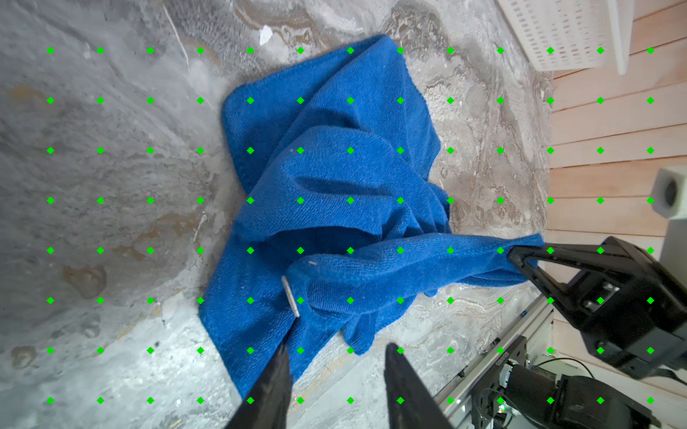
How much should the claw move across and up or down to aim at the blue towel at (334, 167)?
Just 0.1 cm right and 5.1 cm up.
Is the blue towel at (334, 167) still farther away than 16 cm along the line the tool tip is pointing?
Nope.
